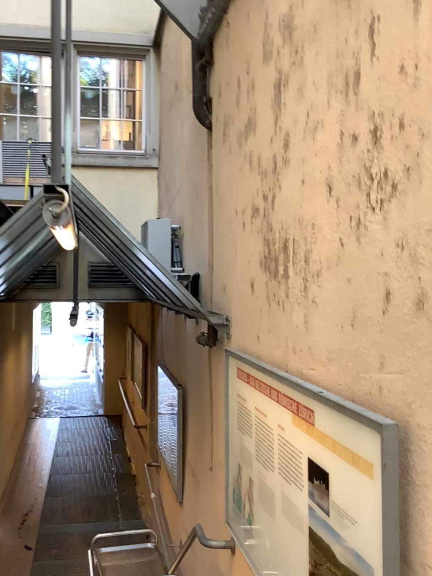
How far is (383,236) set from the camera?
1706 mm

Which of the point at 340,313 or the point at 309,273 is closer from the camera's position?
the point at 340,313

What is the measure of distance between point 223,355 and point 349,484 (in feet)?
5.44

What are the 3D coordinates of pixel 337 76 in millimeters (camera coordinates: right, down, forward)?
(369, -644, 1990)

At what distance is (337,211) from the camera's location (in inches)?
79.1

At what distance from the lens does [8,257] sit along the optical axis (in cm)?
450

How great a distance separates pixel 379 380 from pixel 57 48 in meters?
1.18

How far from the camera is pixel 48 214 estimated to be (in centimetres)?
167

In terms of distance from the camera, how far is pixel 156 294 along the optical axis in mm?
3812

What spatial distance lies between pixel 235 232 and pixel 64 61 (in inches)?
75.0

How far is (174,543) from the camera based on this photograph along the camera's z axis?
15.7ft

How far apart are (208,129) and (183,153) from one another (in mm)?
626

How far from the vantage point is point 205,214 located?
14.5 feet

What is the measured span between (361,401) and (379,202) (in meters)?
0.56

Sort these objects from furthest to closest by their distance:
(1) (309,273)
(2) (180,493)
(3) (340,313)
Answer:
(2) (180,493) > (1) (309,273) > (3) (340,313)

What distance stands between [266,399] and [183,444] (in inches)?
98.1

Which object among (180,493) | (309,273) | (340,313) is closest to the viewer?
(340,313)

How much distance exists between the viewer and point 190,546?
4577 millimetres

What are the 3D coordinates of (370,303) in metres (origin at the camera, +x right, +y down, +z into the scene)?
(0.42, 0.04, 1.79)

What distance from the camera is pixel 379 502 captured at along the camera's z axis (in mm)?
1633

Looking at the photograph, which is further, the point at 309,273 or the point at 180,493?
the point at 180,493

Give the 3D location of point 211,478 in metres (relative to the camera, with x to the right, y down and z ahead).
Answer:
(-0.03, 1.19, 4.17)
